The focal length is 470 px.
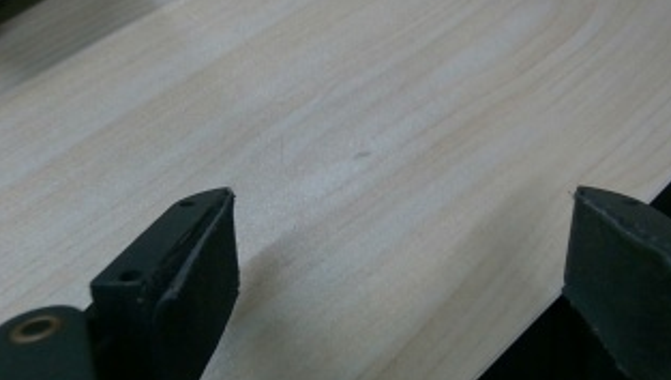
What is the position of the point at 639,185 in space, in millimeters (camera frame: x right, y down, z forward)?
(83, -1, 121)

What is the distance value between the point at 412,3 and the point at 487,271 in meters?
0.088

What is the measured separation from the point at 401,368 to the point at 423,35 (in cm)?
9.6

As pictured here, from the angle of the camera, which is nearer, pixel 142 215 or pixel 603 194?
pixel 603 194

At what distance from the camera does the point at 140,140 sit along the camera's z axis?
0.427 feet

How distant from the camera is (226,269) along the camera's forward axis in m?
0.089

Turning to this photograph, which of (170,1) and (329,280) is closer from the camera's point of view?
(329,280)

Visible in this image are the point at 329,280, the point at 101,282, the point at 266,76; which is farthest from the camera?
the point at 266,76

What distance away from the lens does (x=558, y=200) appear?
120 mm

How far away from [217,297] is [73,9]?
0.115m

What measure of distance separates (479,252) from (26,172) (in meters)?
0.120

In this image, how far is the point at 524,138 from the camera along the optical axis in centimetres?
12.8

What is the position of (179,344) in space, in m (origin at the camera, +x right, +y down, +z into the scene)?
(-0.023, 0.022, 0.070)

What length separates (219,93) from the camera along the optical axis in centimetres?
13.5

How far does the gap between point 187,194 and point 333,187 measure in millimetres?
38

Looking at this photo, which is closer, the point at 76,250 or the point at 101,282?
the point at 101,282

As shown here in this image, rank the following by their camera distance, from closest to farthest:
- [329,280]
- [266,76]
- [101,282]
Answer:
1. [101,282]
2. [329,280]
3. [266,76]

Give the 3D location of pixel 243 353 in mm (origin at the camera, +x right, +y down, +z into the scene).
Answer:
(-21, 37, 109)

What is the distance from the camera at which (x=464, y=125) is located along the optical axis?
0.130 m

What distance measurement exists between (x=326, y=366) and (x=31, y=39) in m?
0.129

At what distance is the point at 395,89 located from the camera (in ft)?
0.442

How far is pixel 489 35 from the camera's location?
0.142 m

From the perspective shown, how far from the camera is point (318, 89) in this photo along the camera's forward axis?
135 mm
